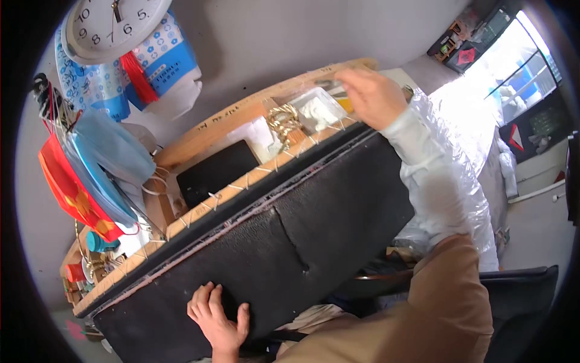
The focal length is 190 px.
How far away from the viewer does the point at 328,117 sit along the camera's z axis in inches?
15.80

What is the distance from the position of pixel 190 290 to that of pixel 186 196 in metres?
0.190

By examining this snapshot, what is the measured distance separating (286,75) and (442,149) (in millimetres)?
500

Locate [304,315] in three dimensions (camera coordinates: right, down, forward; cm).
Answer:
(1.6, 39.3, 42.5)

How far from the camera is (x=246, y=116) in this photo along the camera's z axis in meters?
0.334

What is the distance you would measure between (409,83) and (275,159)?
84.9 centimetres

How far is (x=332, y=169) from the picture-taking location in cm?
37.5

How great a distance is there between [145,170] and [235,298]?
27.5cm

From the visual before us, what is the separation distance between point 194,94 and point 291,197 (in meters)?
0.265

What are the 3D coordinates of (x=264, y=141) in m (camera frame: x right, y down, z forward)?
(-0.072, -0.077, 0.371)

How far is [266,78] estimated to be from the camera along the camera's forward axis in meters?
0.499

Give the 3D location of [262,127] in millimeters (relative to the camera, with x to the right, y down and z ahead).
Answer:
(-77, -107, 373)

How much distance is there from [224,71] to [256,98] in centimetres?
16.5

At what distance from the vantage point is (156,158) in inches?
10.71

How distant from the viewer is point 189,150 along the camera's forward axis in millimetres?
296

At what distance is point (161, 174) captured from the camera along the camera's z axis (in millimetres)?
285

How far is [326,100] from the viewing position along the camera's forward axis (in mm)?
387

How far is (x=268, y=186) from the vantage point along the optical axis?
0.269 metres
